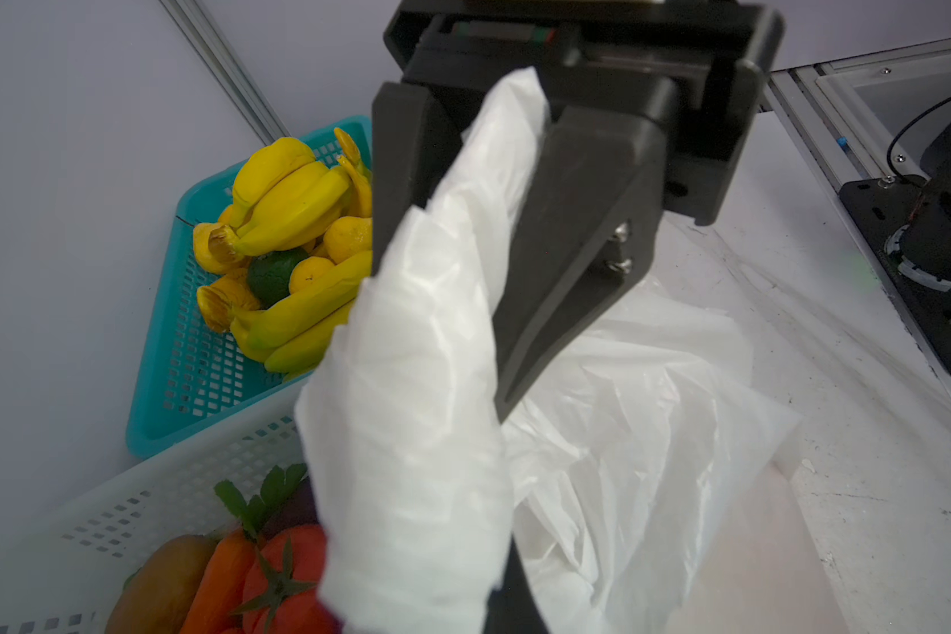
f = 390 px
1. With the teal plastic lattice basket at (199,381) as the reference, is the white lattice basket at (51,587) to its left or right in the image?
left
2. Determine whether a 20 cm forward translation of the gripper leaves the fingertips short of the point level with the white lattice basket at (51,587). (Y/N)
N
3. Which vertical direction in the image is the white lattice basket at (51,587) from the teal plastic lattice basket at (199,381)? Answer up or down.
down
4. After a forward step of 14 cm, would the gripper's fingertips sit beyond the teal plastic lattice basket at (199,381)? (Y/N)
N
